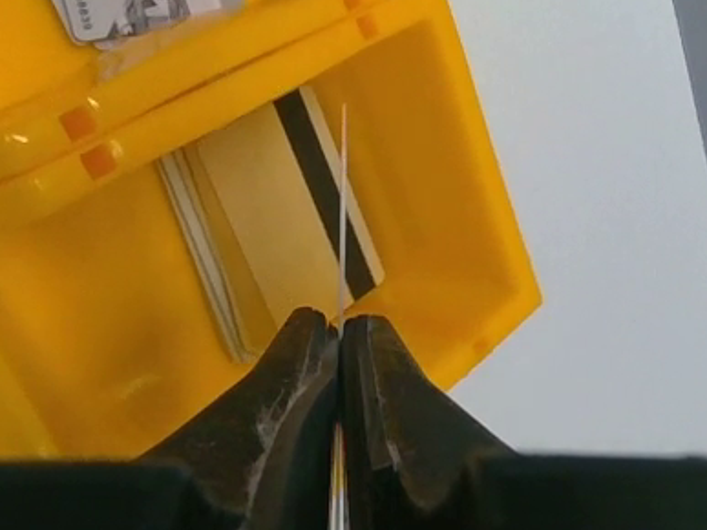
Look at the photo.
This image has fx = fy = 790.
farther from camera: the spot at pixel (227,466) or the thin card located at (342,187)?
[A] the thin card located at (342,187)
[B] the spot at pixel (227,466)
A
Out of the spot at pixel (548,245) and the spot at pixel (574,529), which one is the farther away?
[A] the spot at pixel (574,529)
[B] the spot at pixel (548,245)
B
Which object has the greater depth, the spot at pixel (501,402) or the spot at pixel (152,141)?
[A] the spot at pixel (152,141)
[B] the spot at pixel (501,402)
B
